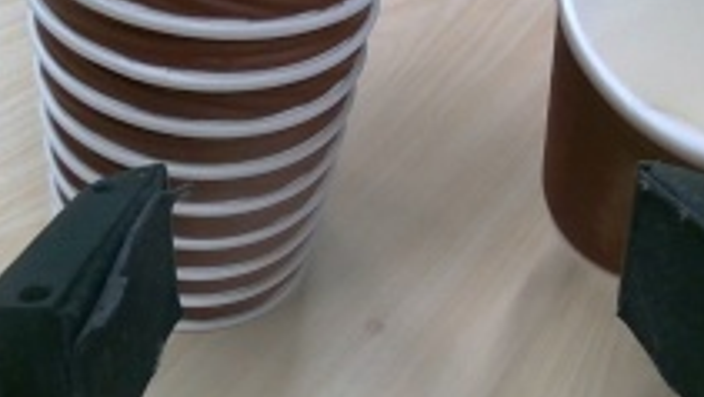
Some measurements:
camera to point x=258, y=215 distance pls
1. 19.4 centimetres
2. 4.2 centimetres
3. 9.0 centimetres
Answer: 1
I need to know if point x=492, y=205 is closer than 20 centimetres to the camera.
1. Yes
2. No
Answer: 2
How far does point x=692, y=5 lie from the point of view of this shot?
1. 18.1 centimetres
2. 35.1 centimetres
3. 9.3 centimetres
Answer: 1
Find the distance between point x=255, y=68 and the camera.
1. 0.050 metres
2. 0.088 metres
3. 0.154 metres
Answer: 3
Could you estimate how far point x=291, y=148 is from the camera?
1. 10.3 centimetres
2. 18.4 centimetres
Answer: 2
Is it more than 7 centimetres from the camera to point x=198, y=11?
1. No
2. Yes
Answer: 2
